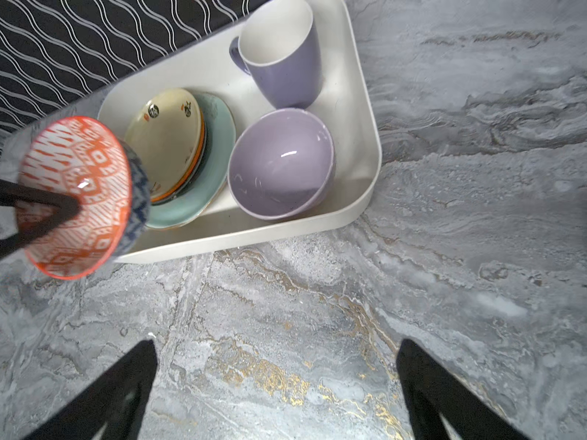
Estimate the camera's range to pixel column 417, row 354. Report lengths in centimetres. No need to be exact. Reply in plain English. The camera is 9 centimetres from pixel column 417, row 354.
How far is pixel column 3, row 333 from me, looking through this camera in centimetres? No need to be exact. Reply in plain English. 40 centimetres from the camera.
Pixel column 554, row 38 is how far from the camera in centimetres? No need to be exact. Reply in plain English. That's 27 centimetres.
